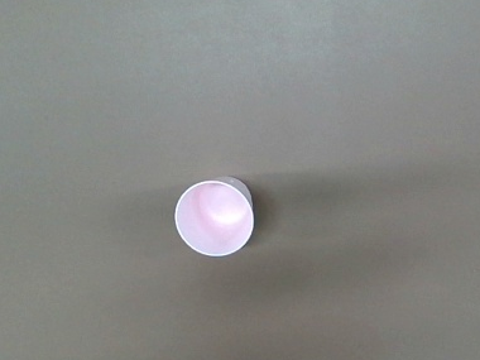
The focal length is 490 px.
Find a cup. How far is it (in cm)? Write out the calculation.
Location: (214, 211)
Edge pixels: (174, 216), (253, 216)
Apparent size = 253 - 174 = 79 px
True size ≈ 8.4 cm
Distance from the camera = focal length * true size / apparent size = 490 * 8.4 / 79 = 52.1 cm
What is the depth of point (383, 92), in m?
0.523
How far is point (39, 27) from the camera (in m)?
0.497
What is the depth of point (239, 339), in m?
0.606
